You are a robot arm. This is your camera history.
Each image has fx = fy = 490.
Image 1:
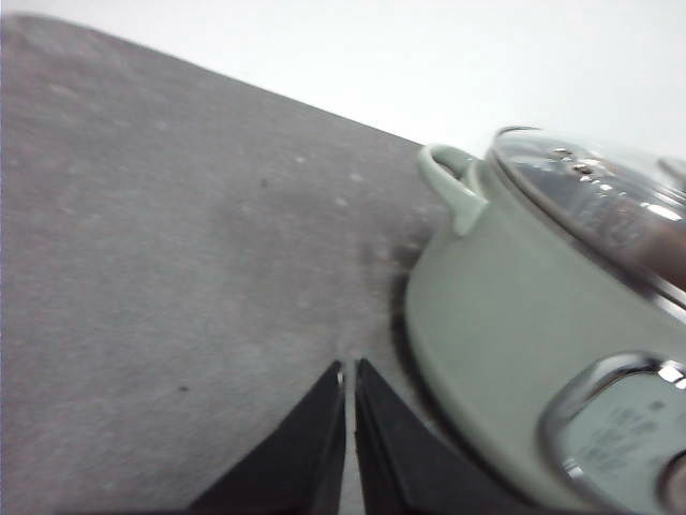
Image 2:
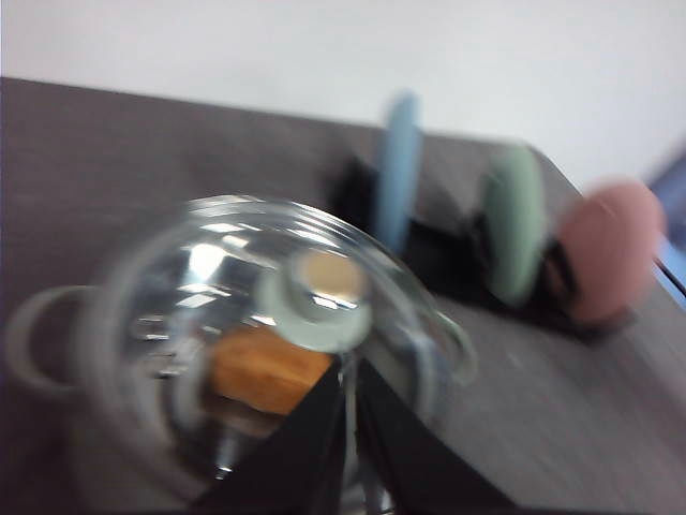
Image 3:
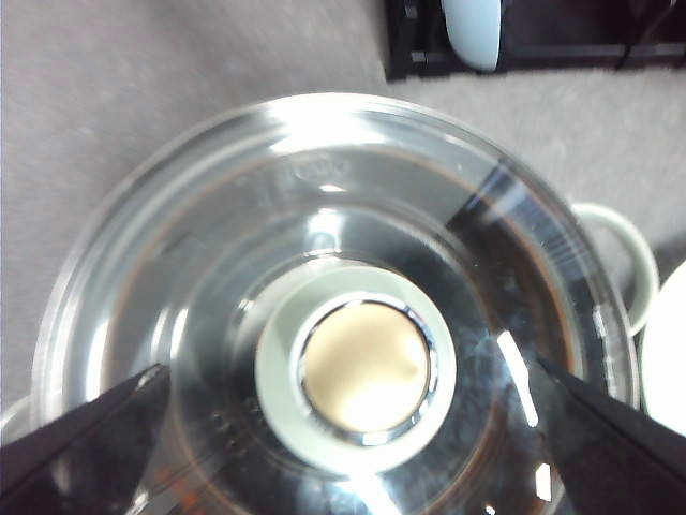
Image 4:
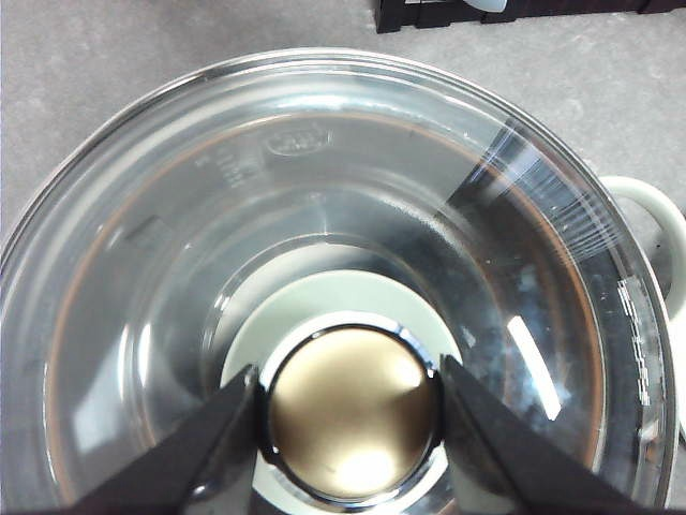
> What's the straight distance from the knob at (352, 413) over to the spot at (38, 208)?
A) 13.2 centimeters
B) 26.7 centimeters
A)
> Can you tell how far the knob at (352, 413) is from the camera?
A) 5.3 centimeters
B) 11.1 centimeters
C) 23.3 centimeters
B)
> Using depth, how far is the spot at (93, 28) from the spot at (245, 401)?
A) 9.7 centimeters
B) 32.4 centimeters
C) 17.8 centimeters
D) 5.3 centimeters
B)
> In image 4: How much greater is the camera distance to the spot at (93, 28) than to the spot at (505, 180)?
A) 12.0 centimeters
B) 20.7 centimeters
A)
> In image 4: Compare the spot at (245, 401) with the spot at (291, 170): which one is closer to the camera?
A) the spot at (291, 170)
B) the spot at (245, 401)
B)
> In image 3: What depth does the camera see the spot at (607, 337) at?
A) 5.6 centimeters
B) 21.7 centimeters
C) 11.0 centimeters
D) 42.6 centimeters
B)
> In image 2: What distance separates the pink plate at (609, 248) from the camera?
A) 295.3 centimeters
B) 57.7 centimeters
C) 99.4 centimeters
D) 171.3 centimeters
B)
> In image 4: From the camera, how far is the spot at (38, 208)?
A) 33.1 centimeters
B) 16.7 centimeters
B)
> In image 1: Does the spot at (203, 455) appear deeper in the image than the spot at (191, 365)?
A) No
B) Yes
A)
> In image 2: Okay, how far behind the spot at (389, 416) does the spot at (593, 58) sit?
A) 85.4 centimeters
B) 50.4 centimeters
A)
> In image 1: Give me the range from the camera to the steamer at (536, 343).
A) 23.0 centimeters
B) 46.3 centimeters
A)
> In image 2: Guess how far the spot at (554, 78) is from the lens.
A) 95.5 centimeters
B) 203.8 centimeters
A)
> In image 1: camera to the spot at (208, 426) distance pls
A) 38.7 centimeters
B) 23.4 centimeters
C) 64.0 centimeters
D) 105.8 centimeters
B)
